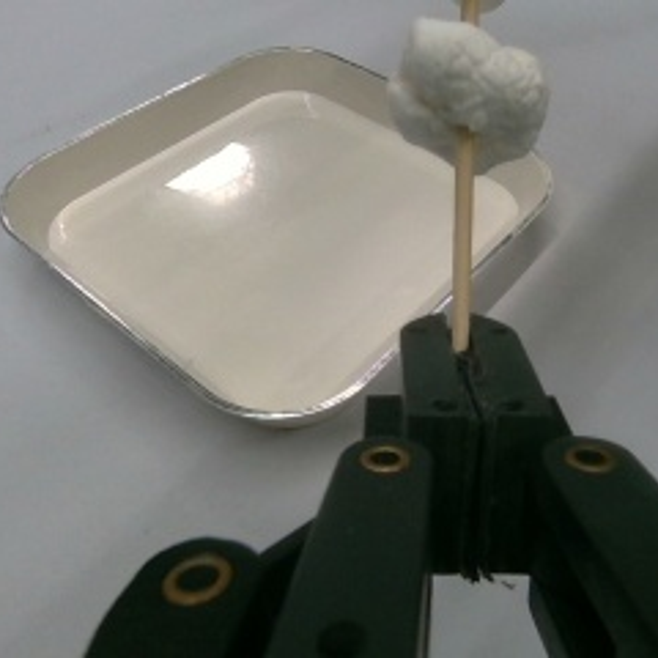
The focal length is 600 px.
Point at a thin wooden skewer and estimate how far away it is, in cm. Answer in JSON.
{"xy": [461, 135], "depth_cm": 11.4}
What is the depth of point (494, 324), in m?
0.112
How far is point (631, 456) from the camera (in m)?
0.072
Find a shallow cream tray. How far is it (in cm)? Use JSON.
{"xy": [237, 215], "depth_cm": 21.9}
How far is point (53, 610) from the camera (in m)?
0.137
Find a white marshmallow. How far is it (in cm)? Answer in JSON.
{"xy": [467, 83], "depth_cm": 10.1}
